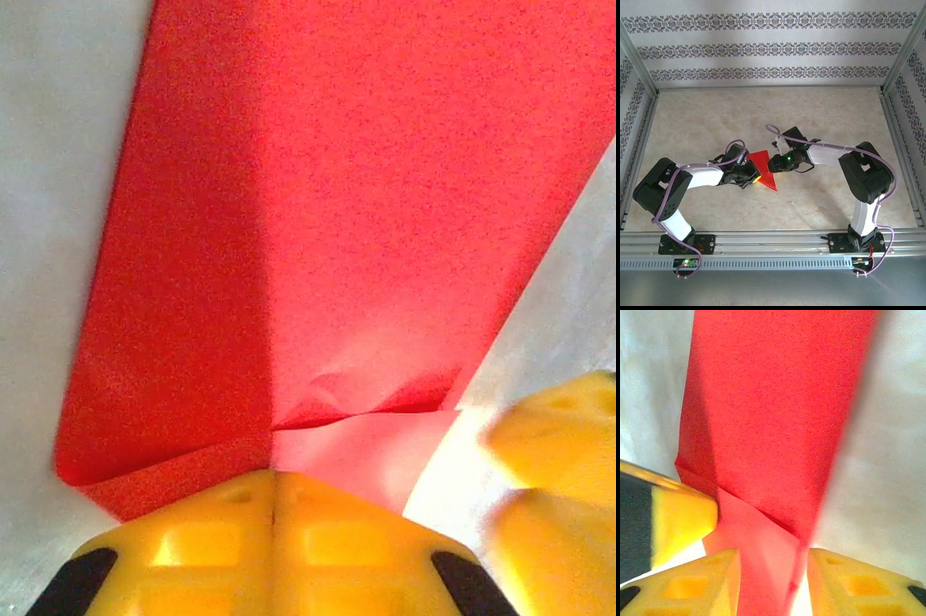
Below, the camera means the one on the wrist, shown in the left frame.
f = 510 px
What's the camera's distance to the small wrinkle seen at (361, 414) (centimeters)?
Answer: 10.3
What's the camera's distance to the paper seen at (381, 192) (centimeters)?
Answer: 7.7
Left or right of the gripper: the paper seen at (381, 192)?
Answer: right
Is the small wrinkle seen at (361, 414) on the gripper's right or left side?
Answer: right
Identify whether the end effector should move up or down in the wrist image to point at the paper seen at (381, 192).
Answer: up
